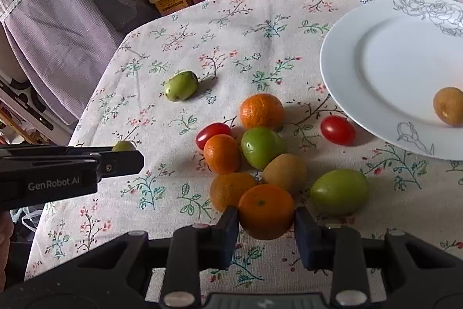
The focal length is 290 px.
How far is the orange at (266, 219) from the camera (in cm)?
14.5
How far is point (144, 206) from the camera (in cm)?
22.8
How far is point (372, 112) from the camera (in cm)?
19.8
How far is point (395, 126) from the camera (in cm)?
18.6
